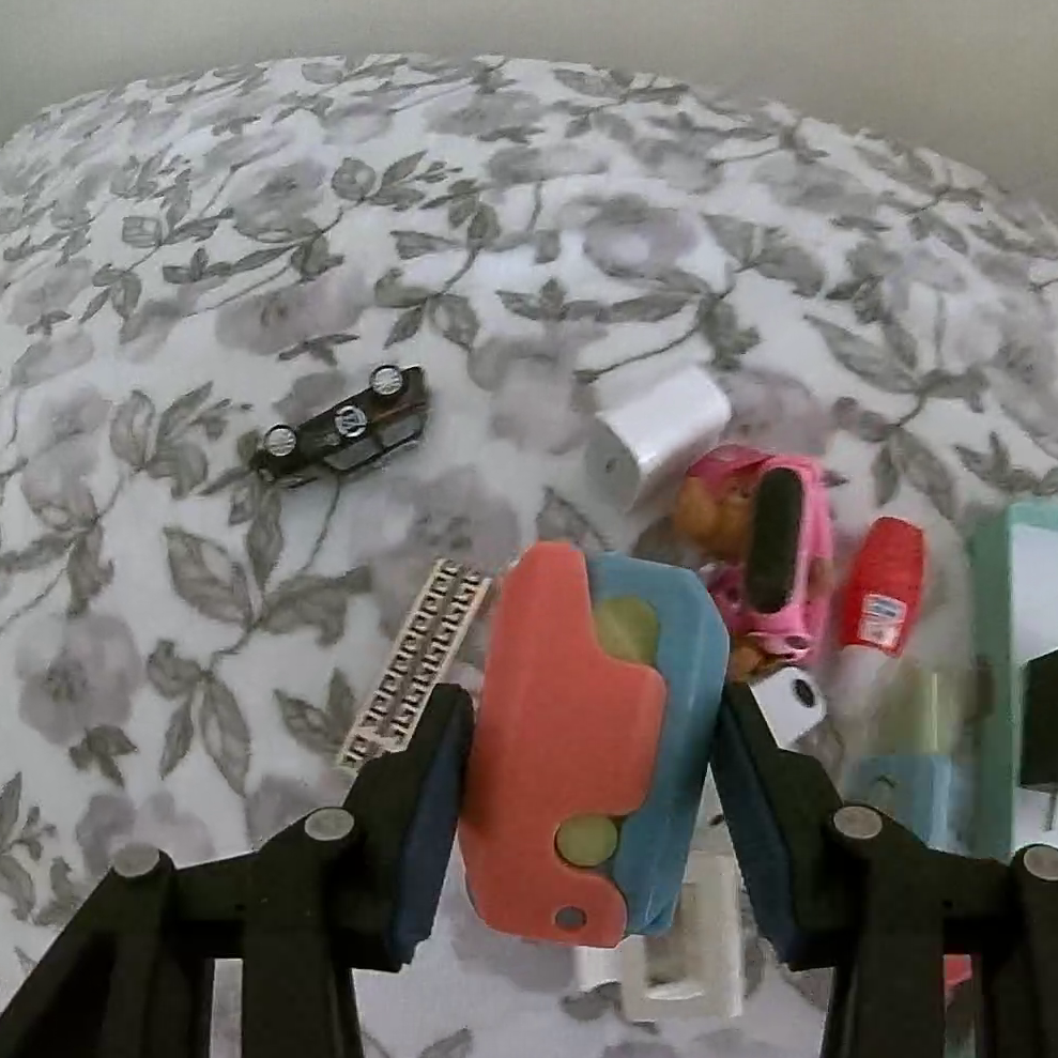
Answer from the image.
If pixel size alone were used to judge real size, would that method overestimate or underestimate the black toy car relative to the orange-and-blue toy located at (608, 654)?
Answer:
Underestimate.
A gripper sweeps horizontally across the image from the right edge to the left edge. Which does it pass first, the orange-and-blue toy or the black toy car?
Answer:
The orange-and-blue toy.
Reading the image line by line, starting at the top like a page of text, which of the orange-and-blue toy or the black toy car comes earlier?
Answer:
The black toy car.
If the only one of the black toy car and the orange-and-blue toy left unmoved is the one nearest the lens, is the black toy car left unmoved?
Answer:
No.
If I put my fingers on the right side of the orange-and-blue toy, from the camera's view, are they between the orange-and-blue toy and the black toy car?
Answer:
No.
